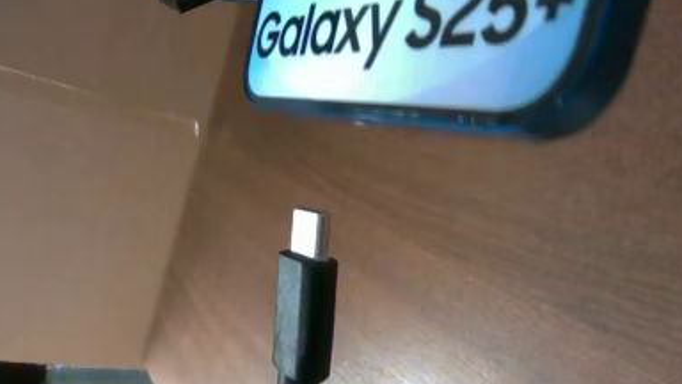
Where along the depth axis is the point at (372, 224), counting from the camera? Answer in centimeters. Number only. 49.2
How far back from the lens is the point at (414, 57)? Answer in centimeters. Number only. 7.6
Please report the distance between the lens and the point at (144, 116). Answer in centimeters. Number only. 79.3
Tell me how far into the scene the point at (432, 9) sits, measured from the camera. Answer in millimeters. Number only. 75
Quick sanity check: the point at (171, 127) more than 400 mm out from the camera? yes
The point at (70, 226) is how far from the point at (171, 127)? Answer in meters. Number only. 0.197
